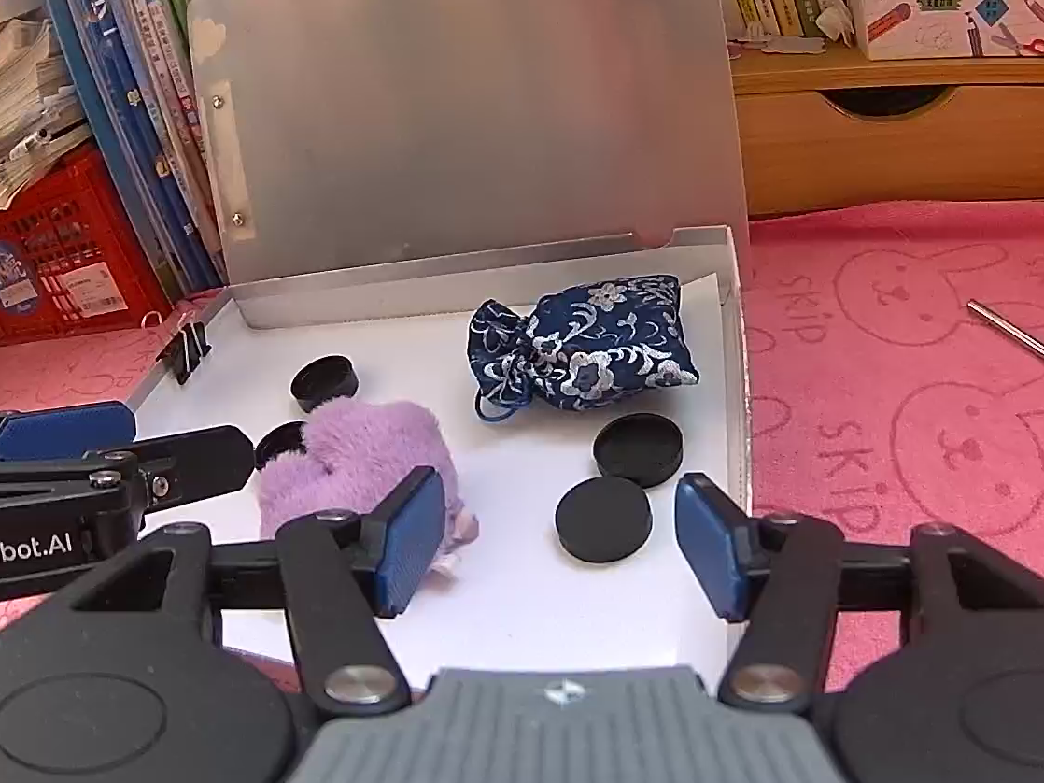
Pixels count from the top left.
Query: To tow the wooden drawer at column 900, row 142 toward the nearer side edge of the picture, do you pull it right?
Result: yes
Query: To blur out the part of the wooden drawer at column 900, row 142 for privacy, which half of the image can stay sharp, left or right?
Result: left
